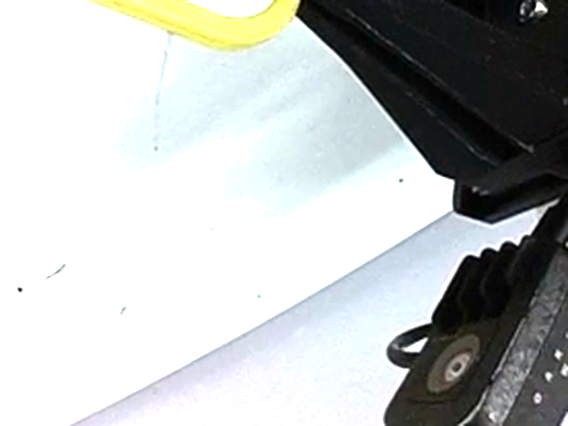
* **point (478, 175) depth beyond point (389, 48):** 25mm
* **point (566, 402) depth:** 136mm
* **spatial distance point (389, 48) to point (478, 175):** 46mm
